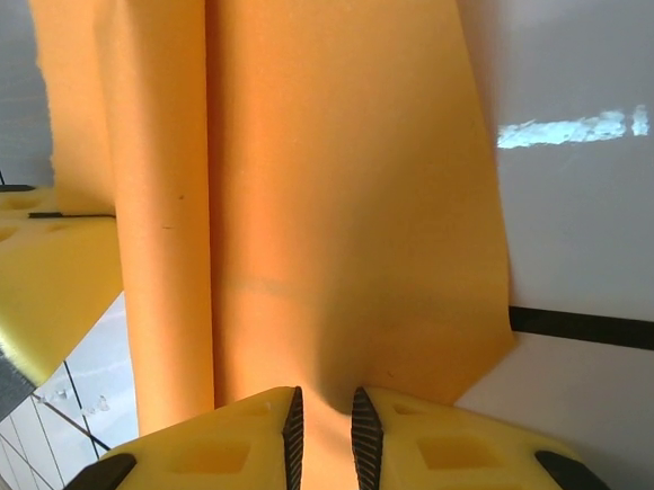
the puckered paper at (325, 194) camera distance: 0.08 m
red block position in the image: can't see any red block
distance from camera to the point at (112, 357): 0.18 m
